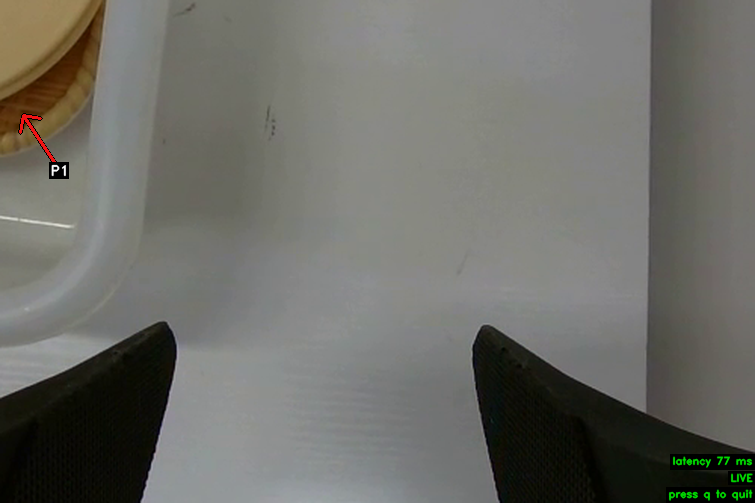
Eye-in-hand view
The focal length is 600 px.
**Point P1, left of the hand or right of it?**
Left

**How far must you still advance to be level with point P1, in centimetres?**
15cm

